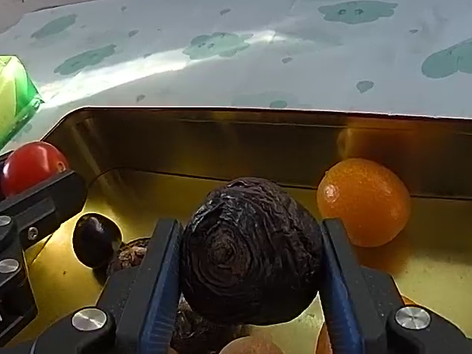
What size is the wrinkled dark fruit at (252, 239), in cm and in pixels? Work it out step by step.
Actual size: about 3.7 cm
Endpoints: (252, 177), (252, 324)
Size in the image = 324 - 177 = 147 px
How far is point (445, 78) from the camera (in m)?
0.273
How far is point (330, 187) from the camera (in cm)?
18.8
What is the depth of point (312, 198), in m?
0.220
